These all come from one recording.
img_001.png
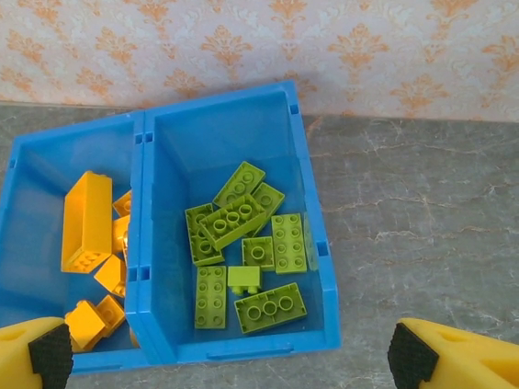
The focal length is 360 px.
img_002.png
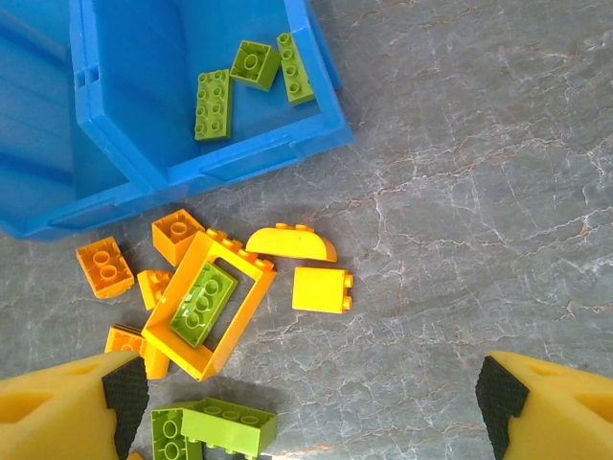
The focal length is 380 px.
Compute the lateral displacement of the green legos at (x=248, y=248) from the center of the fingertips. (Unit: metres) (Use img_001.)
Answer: right by 0.020 m
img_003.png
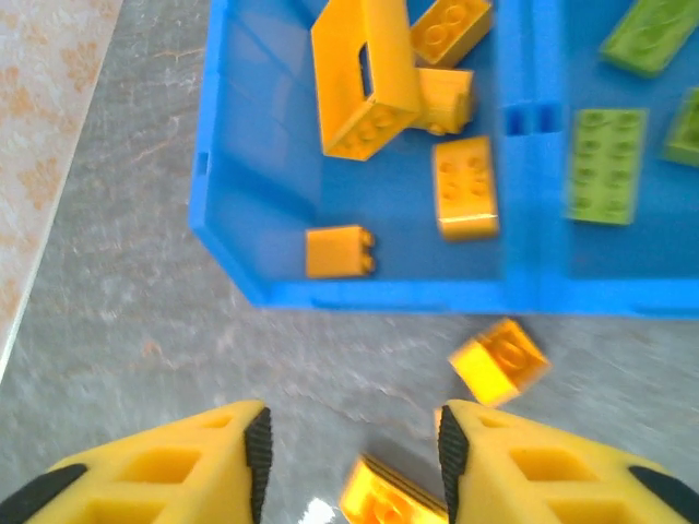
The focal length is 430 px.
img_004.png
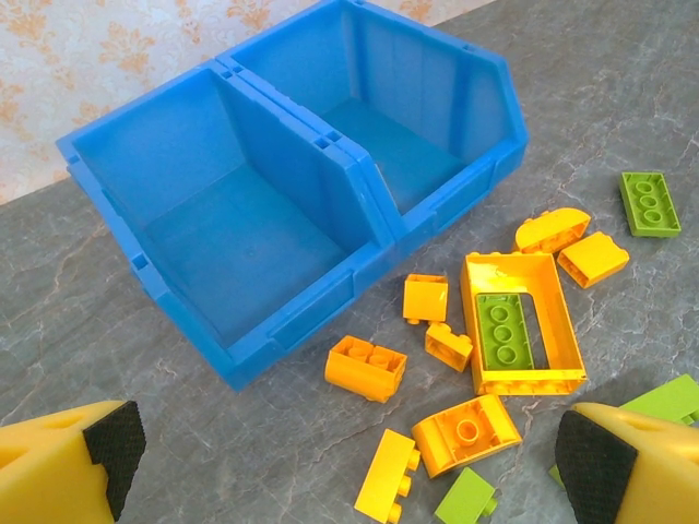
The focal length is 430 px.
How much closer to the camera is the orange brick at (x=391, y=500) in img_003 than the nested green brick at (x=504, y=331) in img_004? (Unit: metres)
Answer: 0.075 m
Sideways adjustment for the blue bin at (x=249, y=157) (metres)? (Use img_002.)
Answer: left by 0.044 m
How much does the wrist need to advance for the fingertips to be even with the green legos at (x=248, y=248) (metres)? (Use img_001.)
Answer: around 0.253 m
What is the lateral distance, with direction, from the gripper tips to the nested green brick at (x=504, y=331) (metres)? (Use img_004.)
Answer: right by 0.114 m
